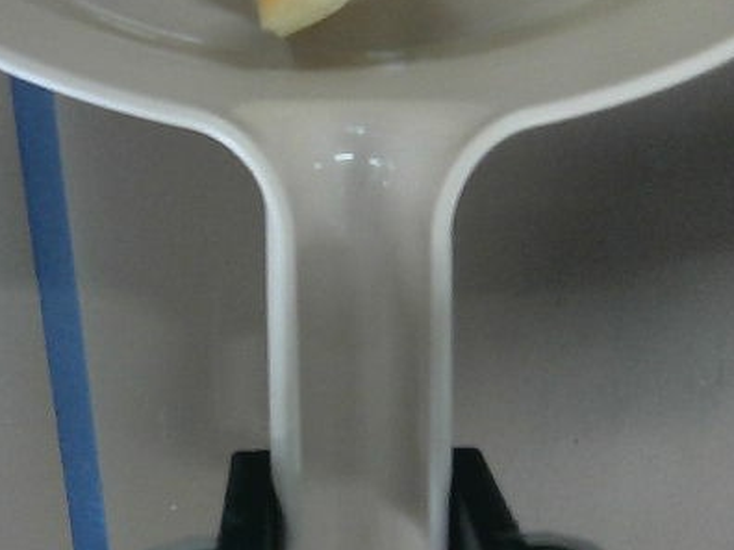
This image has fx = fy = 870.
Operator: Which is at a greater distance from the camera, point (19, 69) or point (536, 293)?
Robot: Point (536, 293)
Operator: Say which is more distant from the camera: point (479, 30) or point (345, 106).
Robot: Point (479, 30)
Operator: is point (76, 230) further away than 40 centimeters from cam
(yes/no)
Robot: No
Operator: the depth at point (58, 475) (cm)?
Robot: 23.0 centimeters
